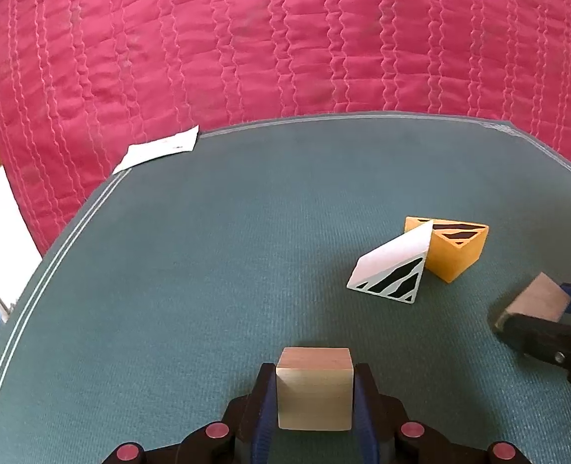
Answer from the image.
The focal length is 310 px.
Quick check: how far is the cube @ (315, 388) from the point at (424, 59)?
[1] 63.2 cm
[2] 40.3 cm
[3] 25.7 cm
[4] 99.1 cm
1
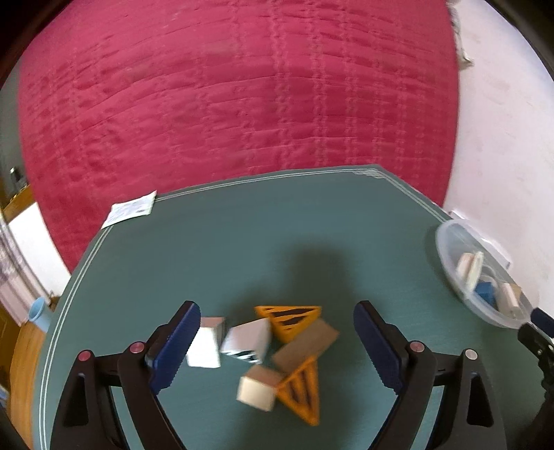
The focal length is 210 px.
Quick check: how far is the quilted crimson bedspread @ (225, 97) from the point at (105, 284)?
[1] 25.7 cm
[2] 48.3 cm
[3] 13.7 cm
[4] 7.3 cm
2
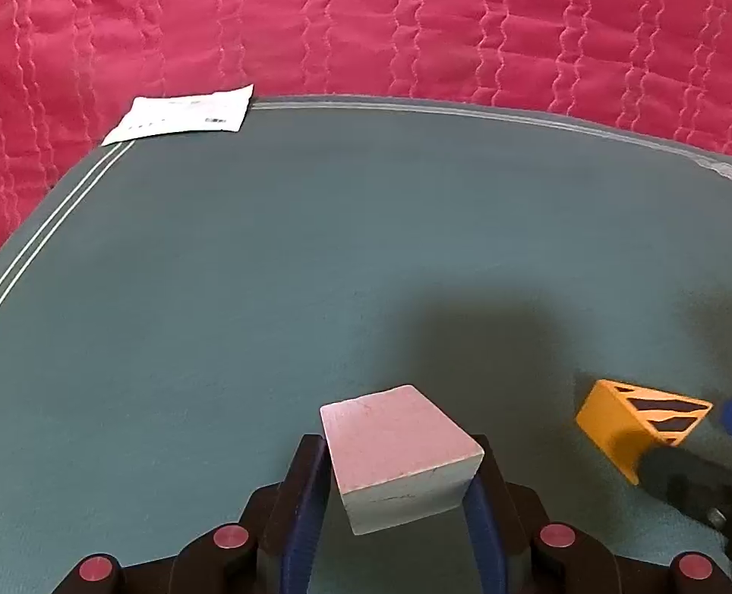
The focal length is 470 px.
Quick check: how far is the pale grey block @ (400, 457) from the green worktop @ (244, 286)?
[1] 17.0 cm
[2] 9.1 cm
1
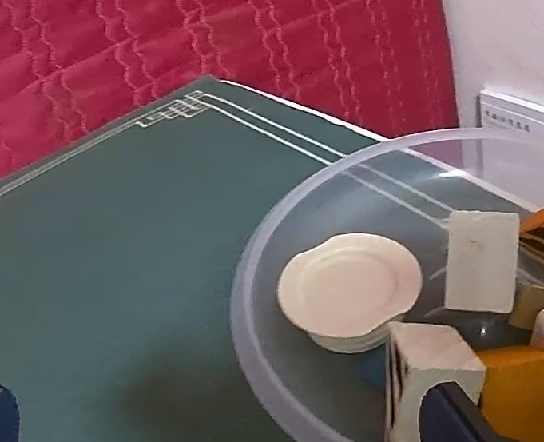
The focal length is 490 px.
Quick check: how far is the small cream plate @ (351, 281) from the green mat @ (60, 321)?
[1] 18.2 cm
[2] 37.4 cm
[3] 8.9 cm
1
